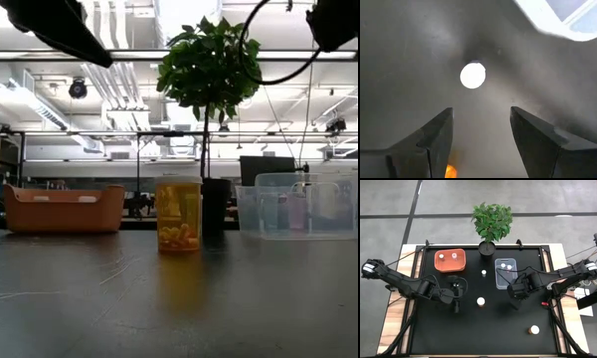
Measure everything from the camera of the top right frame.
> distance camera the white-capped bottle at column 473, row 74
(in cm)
Around 18.1 cm
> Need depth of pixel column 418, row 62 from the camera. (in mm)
Around 242 mm
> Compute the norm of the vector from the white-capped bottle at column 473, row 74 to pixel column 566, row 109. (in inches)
Around 6.4 in
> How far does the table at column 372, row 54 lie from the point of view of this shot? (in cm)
Around 24.2 cm
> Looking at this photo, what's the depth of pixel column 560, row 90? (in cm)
Around 24.3 cm
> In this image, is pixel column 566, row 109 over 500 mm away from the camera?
No
